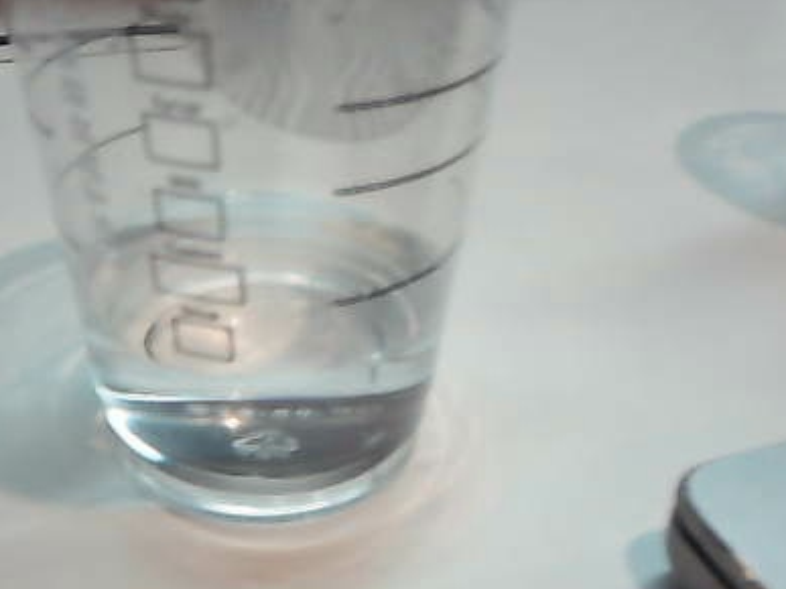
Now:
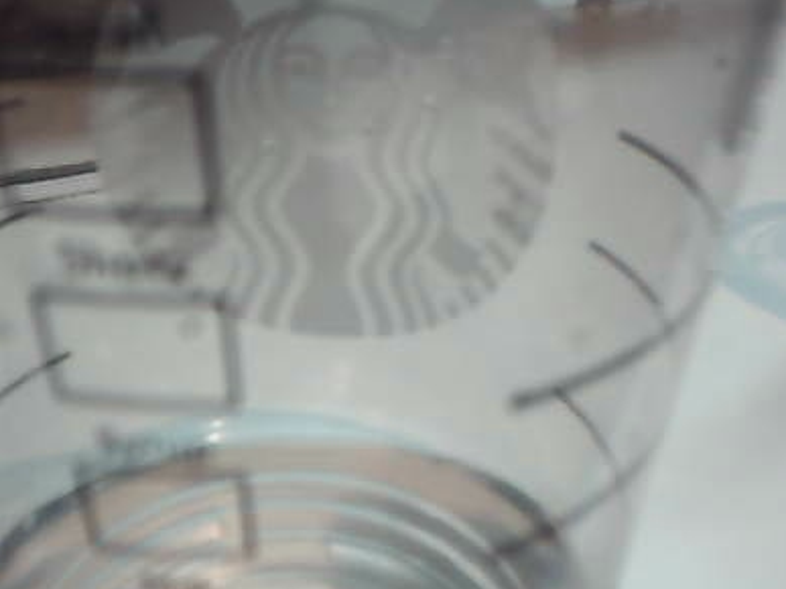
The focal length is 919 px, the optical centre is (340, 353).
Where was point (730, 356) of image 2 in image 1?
[666, 222]
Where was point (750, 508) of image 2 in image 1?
[634, 319]
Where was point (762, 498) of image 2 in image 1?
[646, 314]
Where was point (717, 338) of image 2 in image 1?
[662, 209]
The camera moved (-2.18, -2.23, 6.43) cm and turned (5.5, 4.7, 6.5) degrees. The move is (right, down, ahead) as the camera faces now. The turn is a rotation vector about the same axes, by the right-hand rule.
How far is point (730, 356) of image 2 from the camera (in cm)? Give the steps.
Same point in image 1: (666, 222)
Lens distortion: small
Without the rotation = (666, 222) rotated by (-5.5, -4.7, -6.5) degrees = (569, 283)
Shift in x = 569 − 730 = -161 px
Pixels from centre = 569 − 340 = 229 px
Depth = (focal length × move right − pixels from centre × move ahead) / shift = (919 × (-2.18) − 229 × 6.43) / (-161) = (-2003.42 − 1472.47) / (-161) = -3475.89 / (-161) = 21.6 cm
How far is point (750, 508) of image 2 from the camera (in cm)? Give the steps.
Same point in image 1: (634, 319)
Lens distortion: small
Without the rotation = (634, 319) rotated by (-5.5, -4.7, -6.5) degrees = (552, 379)
Shift in x = 552 − 750 = -198 px
Pixels from centre = 552 − 340 = 212 px
Depth = (focal length × move right − pixels from centre × move ahead) / shift = (919 × (-2.18) − 212 × 6.43) / (-198) = (-2003.42 − 1363.16) / (-198) = -3366.58 / (-198) = 17.0 cm
